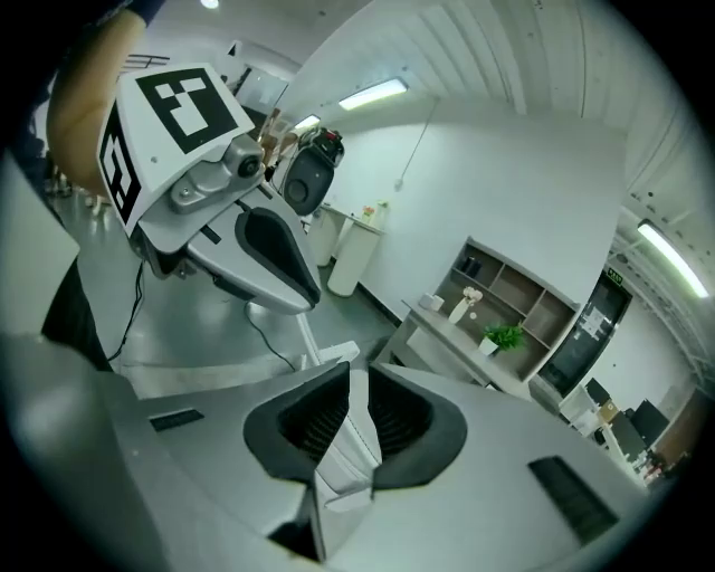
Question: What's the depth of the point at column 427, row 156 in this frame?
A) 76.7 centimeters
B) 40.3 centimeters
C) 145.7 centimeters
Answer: C

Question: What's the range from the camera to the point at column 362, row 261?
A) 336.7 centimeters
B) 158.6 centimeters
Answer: B

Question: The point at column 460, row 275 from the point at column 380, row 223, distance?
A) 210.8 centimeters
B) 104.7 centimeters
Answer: B

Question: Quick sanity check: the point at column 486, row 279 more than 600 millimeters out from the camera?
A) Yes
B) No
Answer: A

